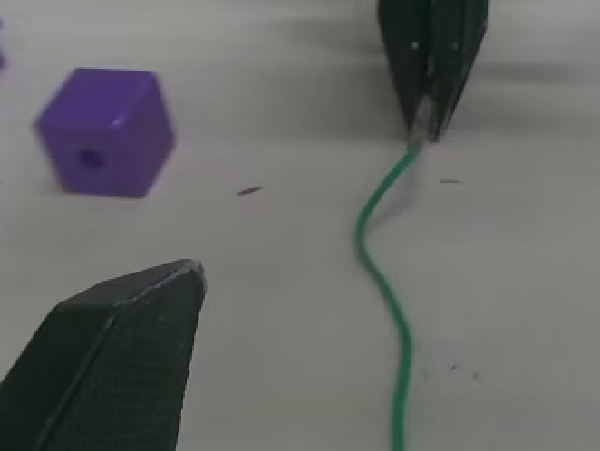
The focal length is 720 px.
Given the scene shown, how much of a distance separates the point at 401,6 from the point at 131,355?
178mm

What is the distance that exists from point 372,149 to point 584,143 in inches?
2.78

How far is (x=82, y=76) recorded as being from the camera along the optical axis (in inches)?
9.18

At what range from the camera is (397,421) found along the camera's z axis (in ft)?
0.54

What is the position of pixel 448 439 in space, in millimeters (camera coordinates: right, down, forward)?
(34, 49, 161)

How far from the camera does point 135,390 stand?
79 millimetres

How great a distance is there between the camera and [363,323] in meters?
0.19

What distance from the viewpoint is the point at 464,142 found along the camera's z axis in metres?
0.23

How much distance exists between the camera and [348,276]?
0.20 m

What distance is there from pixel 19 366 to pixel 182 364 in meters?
0.03

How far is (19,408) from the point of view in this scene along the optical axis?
0.07 meters

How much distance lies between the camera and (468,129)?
9.41 inches

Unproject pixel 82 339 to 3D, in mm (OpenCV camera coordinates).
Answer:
(-21, 11, 73)

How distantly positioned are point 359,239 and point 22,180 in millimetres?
118

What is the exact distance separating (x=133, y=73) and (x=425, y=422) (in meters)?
0.14

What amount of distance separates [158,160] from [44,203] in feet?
0.12

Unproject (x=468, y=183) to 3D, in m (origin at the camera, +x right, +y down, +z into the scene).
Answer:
(0.053, -0.013, 0.220)

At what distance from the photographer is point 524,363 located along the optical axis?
0.17m
